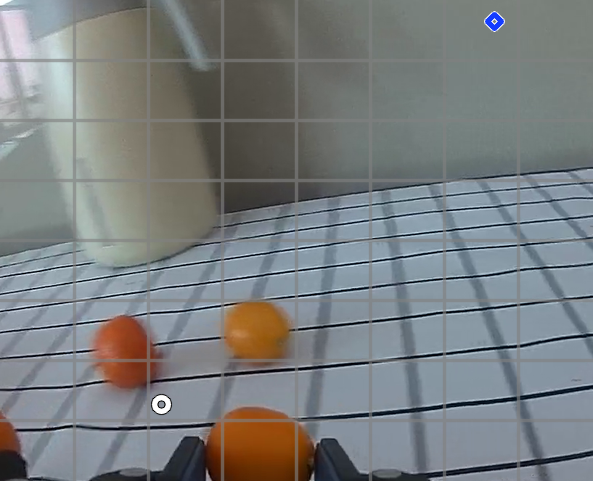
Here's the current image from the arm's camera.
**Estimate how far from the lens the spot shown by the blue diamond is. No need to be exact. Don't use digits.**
Nineteen inches.

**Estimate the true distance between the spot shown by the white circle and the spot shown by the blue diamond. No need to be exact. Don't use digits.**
Eighteen inches.

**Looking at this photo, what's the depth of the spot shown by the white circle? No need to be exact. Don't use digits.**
Ten inches.

